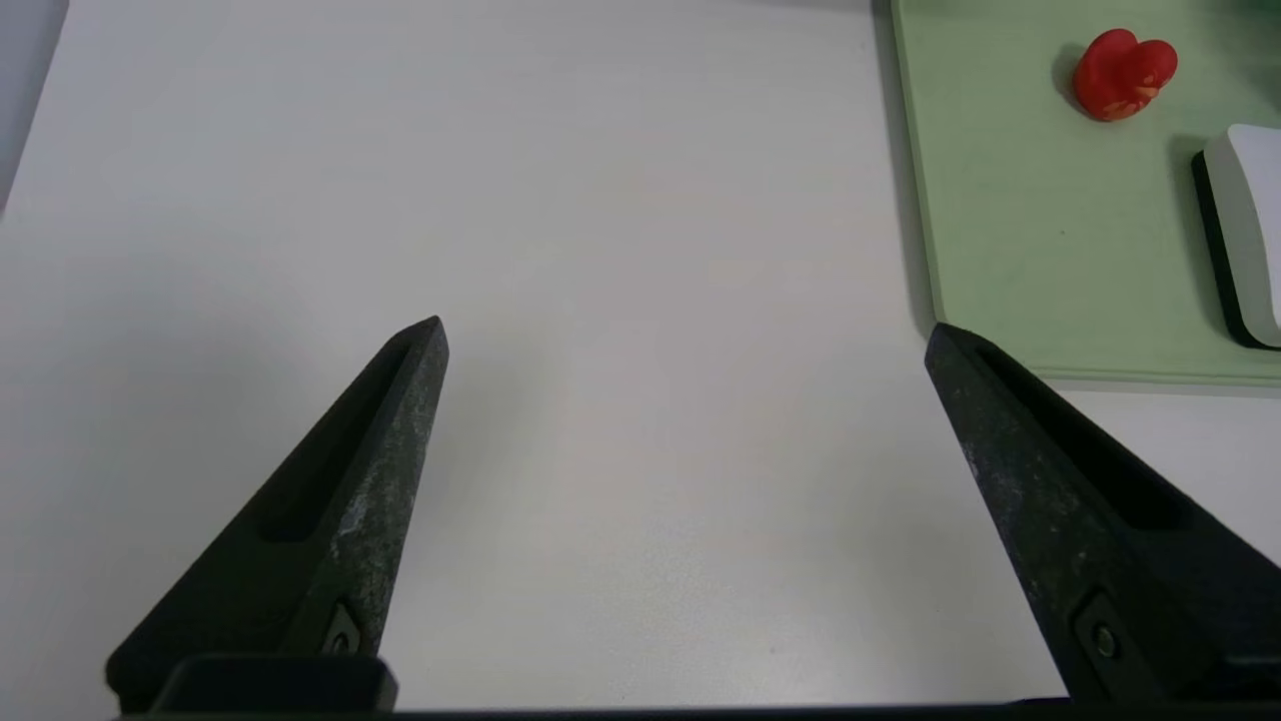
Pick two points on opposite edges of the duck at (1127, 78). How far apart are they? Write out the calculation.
Actual size ~ 4.5 cm
Edges: (1090, 46), (1151, 99)
Apparent size = sqrt((1151 - 1090)**2 + (99 - 46)**2) = 81 px
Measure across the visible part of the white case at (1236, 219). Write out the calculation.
Actual size ~ 12.1 cm
Edges: (1236, 124), (1236, 341)
Apparent size = 341 - 124 = 217 px
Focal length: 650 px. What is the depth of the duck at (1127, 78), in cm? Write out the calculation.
Distance = focal length * actual size / apparent size = 650 * 4.5 / 81 = 36.1 cm
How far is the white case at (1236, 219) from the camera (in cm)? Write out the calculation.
Distance = focal length * actual size / apparent size = 650 * 12.1 / 217 = 36.2 cm
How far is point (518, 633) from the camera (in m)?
0.26
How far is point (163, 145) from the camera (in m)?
0.29
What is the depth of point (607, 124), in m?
0.33
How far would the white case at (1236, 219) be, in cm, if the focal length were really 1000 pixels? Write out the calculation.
Distance = focal length * actual size / apparent size = 1000 * 12.1 / 217 = 55.8 cm
